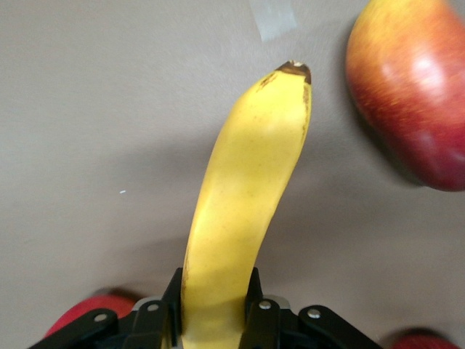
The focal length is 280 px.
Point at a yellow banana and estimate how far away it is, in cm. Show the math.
Location: (259, 145)
Endpoints: (199, 192), (272, 215)
Span in the image = √((272 − 199)² + (215 − 192)²) = 77 px
Actual span ≈ 3.1 cm
Distance = focal length × actual span ÷ span in the image = 280 × 3.1 ÷ 77 = 11.3 cm
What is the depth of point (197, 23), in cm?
17.8
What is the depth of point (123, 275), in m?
0.225
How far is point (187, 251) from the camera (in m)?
0.118
